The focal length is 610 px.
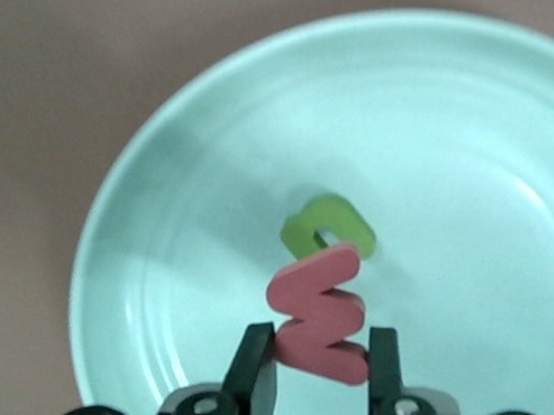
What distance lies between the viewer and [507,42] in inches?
5.89

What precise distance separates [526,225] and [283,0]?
0.333ft

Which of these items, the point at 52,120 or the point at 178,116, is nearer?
the point at 178,116

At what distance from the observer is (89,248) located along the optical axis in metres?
0.184

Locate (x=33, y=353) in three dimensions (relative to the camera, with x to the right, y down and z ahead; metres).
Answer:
(-0.082, 0.049, 0.227)

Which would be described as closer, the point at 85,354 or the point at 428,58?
the point at 428,58

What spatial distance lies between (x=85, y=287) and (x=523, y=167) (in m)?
0.135

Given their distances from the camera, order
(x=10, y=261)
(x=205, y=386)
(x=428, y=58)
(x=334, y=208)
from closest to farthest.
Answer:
(x=205, y=386) < (x=428, y=58) < (x=334, y=208) < (x=10, y=261)

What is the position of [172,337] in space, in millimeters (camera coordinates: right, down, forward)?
(-33, 41, 207)

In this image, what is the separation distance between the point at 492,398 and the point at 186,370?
102mm

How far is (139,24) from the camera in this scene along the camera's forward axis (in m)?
0.185

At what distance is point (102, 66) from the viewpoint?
0.191 m

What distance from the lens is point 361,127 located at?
17.8cm

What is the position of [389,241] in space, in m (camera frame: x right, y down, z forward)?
(0.036, 0.010, 0.190)

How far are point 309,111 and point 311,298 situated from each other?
0.184 ft

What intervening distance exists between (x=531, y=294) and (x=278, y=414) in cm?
9.4

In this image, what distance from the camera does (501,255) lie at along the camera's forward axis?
186mm

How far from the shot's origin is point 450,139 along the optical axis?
0.576 feet

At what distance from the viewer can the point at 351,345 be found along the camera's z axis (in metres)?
0.157

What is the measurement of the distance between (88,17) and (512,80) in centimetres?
12.7

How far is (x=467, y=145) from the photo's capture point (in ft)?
0.576

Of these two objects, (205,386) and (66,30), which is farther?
(66,30)

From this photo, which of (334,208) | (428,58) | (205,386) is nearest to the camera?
(205,386)
